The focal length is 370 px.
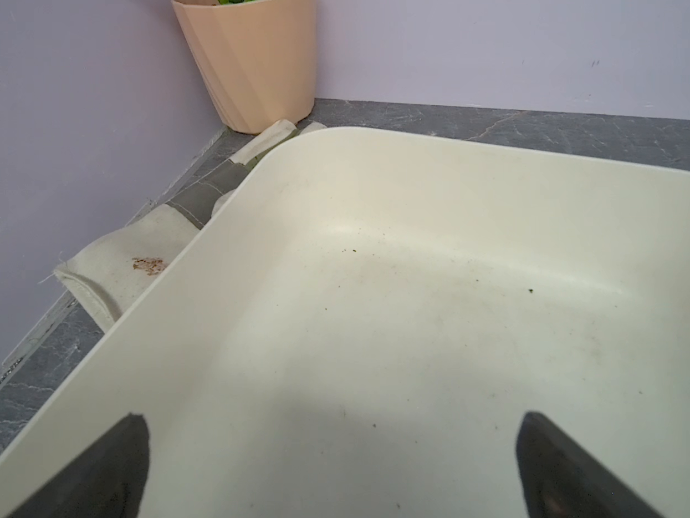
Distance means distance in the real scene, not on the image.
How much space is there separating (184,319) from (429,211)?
0.158m

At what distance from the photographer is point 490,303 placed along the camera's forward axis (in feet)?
0.767

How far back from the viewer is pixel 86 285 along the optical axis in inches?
9.60

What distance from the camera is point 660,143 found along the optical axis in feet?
1.111

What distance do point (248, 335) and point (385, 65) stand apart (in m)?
0.325

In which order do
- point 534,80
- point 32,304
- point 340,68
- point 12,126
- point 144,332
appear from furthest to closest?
point 340,68 > point 534,80 > point 32,304 > point 12,126 > point 144,332

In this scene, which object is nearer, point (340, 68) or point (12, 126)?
point (12, 126)

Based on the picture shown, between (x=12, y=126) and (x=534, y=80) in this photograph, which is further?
(x=534, y=80)

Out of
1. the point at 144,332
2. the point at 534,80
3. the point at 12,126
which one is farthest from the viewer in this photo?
the point at 534,80

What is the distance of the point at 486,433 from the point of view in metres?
0.186

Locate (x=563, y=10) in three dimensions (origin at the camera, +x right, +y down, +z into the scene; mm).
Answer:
(202, -216, 342)

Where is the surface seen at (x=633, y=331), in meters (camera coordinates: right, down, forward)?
(0.157, 0.036, 0.218)

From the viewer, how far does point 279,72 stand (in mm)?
334

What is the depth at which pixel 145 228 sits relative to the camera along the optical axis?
28.4cm

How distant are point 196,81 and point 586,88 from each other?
41.1cm

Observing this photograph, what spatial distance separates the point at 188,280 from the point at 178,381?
0.158 ft

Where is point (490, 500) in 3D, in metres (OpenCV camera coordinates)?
(0.060, 0.094, 0.170)

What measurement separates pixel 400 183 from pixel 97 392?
18.6cm

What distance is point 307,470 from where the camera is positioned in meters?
0.178

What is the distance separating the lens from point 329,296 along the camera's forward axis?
24.0 cm

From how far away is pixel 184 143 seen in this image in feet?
1.314

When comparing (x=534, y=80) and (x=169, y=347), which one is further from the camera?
(x=534, y=80)

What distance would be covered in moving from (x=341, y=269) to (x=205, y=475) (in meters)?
0.131
